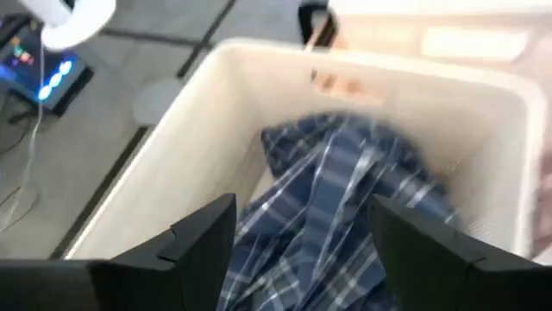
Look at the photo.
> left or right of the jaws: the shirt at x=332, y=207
Right.
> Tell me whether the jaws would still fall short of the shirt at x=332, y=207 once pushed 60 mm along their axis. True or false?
true
